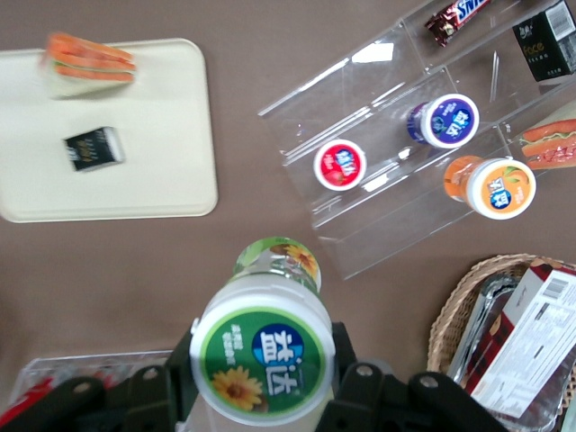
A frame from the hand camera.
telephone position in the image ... not visible
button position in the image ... not found
